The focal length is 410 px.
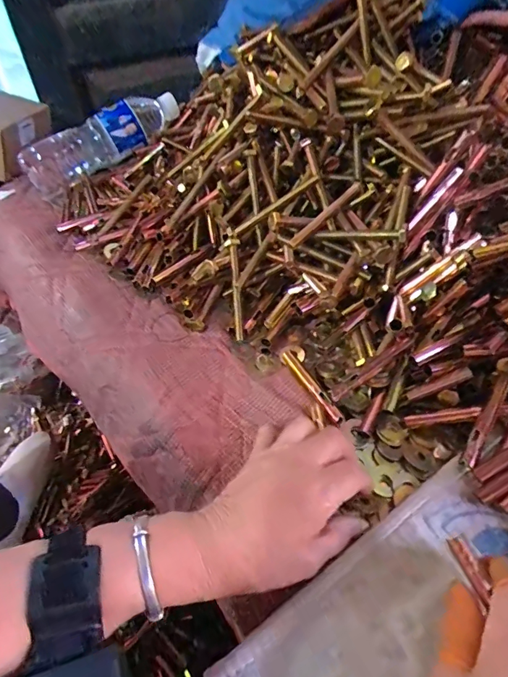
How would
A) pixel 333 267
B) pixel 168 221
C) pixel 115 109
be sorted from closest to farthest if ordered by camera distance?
pixel 333 267 → pixel 168 221 → pixel 115 109

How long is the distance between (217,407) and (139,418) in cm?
7.4

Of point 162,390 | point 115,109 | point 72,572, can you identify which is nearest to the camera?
point 72,572

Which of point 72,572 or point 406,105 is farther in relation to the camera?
point 406,105

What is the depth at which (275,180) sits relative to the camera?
0.445 m

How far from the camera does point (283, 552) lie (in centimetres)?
24.9

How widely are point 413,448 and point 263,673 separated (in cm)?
19.2

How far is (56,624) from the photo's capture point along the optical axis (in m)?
0.222

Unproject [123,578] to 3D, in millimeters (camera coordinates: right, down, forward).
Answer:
(-75, 138, 238)

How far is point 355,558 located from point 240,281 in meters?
0.256

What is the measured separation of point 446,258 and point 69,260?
0.401 m

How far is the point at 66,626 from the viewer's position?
0.224 metres

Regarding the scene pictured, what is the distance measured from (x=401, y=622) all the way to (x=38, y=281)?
1.591 ft

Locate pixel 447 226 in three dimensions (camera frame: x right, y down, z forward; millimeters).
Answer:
(175, -101, 375)

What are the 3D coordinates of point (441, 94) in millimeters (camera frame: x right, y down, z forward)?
(188, -246, 416)

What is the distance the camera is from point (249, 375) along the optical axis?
388 millimetres

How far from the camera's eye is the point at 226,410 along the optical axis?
35.6 cm

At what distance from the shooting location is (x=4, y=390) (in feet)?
2.445

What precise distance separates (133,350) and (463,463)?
0.997 ft

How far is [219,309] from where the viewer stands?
443 millimetres

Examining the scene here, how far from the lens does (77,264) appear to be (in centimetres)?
48.0

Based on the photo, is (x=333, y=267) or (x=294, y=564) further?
(x=333, y=267)

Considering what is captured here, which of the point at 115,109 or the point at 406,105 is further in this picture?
the point at 115,109
